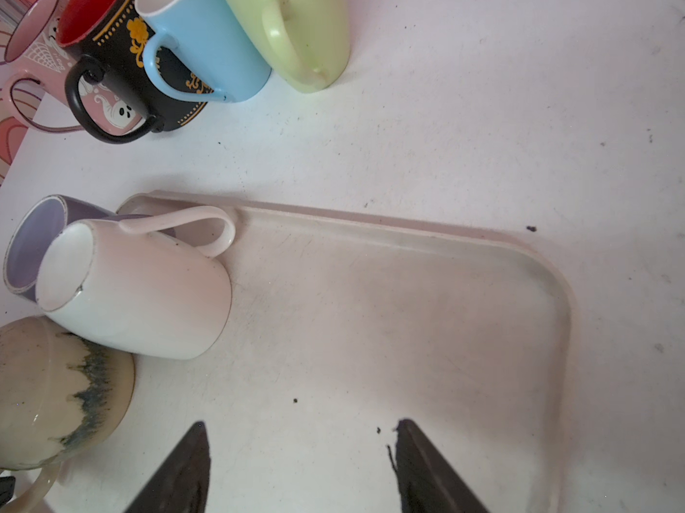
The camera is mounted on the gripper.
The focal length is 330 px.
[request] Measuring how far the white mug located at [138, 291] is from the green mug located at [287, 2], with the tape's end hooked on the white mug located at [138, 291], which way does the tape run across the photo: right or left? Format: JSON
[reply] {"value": "right"}
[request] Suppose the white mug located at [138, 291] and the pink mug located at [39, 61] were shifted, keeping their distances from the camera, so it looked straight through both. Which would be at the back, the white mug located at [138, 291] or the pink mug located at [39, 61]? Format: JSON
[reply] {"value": "the pink mug"}
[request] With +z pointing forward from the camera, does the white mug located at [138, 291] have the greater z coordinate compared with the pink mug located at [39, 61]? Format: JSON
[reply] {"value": "no"}
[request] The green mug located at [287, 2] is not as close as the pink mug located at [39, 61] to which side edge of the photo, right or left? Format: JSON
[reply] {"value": "left"}
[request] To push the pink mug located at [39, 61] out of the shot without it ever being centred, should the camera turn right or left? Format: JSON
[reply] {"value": "right"}
